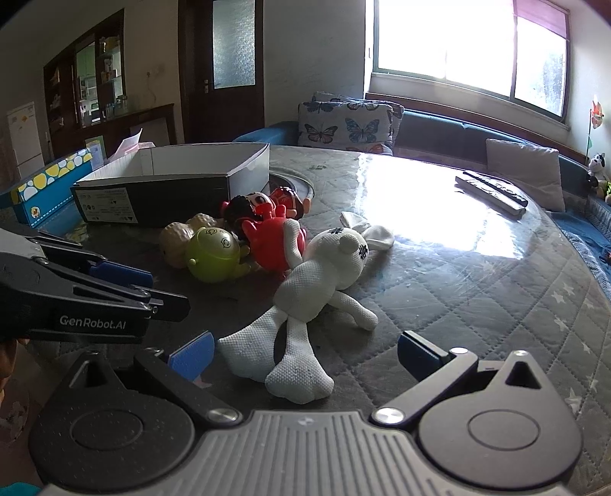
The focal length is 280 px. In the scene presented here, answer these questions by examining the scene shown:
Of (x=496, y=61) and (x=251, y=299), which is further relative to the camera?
(x=496, y=61)

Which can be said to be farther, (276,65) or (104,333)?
(276,65)

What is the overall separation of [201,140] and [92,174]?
245.6cm

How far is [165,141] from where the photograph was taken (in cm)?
237.3

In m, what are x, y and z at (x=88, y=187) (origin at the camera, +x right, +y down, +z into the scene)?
(-0.309, -0.109, 0.303)

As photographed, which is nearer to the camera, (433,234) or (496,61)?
(433,234)

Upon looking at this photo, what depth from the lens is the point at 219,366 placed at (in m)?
0.177

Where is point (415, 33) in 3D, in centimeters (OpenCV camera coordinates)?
(101.3, -215.4, 182.3)

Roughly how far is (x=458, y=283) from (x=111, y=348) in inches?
12.46

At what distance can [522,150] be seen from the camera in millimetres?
1340

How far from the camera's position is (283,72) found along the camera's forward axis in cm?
178.5

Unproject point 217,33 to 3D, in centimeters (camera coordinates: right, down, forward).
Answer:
(-84.3, -219.5, 191.2)

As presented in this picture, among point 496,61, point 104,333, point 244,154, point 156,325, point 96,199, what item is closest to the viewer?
point 104,333

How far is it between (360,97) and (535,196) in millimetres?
1387

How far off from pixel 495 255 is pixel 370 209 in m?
0.180

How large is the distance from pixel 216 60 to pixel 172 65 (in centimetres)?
43.4

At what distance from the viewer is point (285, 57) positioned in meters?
1.711

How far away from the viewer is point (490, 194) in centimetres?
43.4

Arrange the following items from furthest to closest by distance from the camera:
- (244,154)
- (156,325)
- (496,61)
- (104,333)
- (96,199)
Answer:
(496,61) > (244,154) > (96,199) > (156,325) > (104,333)

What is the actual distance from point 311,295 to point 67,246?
17.8 centimetres

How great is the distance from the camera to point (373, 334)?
0.666 feet

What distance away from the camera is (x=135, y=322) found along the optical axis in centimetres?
11.1

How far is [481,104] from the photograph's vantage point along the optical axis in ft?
6.075
